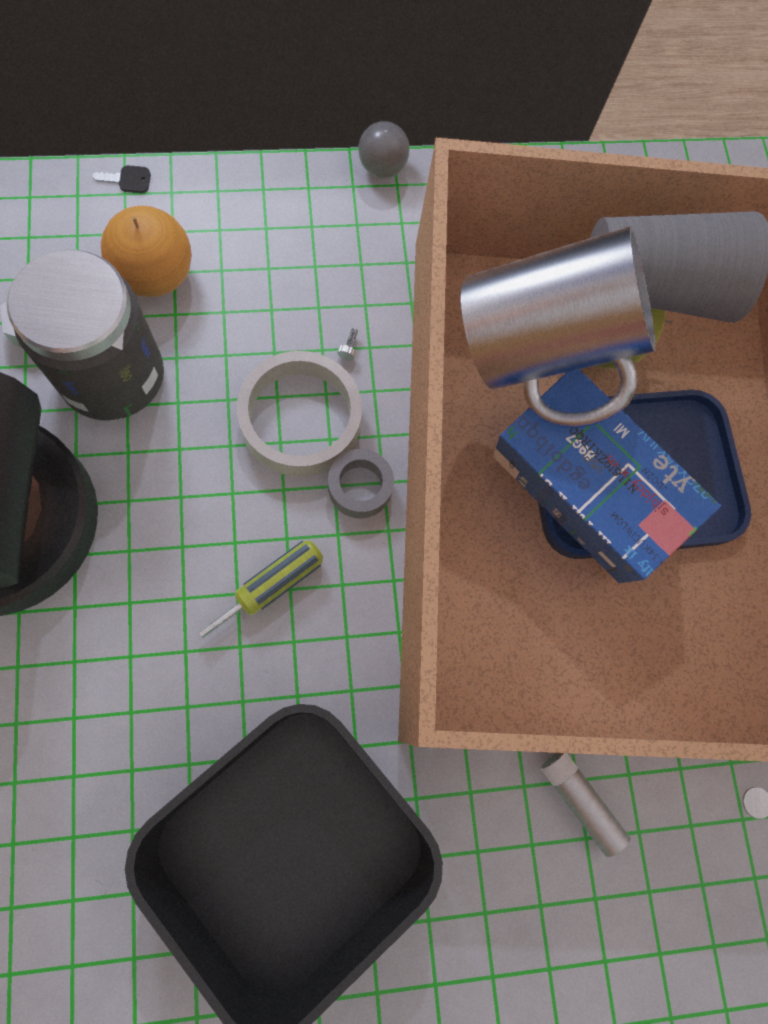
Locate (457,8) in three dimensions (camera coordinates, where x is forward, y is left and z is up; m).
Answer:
(0.931, -0.090, 0.614)

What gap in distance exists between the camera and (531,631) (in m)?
0.555

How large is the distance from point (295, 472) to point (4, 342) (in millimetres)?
249

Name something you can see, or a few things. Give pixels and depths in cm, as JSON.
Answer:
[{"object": "ball", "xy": [383, 149], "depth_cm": 61.6}, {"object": "mug", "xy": [561, 320], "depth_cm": 44.8}]

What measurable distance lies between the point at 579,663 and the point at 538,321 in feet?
0.816

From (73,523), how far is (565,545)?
348mm

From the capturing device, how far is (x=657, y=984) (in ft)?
1.647

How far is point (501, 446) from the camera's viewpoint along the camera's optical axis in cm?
52.8

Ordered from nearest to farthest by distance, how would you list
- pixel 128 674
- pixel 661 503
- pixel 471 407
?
pixel 661 503 → pixel 128 674 → pixel 471 407

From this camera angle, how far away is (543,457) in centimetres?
50.2

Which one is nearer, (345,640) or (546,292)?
(546,292)

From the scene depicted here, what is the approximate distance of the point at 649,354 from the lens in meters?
0.624

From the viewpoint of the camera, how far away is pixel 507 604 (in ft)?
1.835

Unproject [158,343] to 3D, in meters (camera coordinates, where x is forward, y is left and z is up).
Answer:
(0.597, 0.176, 0.132)

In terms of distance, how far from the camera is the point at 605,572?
22.50 inches

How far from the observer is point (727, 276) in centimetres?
49.3

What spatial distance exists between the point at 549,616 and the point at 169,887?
313mm

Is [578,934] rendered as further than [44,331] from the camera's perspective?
Yes
